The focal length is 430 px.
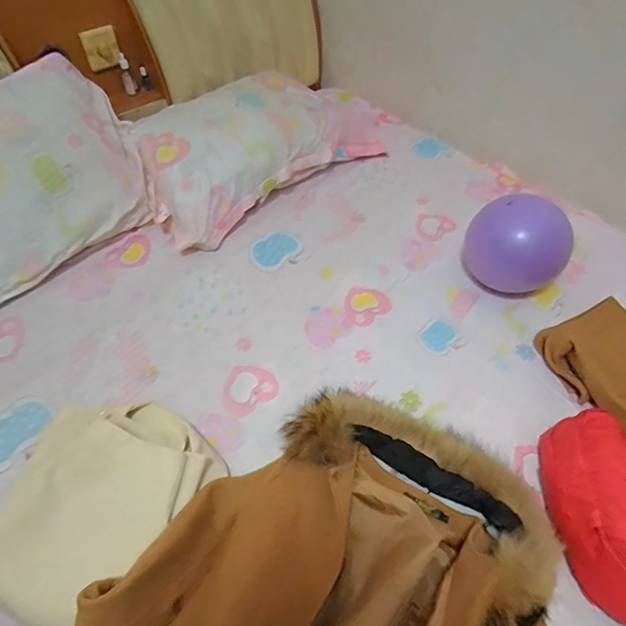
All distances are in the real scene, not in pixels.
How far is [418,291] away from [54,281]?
792 mm

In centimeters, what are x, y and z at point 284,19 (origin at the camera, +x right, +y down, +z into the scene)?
(-8.4, -87.4, 130.0)

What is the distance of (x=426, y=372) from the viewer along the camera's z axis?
2.731 feet

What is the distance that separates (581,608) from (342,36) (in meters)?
1.60

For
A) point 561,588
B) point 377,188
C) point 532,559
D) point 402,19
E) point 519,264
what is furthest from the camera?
point 402,19

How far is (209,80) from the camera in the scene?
50.64 inches

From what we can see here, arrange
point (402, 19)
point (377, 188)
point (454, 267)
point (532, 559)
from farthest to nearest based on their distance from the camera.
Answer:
1. point (402, 19)
2. point (377, 188)
3. point (454, 267)
4. point (532, 559)

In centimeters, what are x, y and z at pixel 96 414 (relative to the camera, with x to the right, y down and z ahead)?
(-33.1, 15.7, 66.4)

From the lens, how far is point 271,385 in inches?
31.43

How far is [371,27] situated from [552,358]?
3.868 ft

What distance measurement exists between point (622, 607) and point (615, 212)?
3.388 ft

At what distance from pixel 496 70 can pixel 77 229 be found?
49.35 inches

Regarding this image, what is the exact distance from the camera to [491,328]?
2.971ft

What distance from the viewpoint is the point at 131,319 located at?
0.89 metres

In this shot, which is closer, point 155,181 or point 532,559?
point 532,559

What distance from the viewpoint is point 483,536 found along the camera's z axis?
0.60 meters

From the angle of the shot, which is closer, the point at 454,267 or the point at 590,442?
the point at 590,442

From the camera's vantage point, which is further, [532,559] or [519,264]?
[519,264]

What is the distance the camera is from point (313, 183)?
47.61 inches

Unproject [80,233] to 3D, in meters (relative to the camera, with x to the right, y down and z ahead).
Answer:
(-0.494, -0.168, 0.921)

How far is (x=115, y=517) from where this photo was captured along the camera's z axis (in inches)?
22.84

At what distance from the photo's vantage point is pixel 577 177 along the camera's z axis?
1.25 meters

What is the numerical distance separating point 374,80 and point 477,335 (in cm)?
102.7
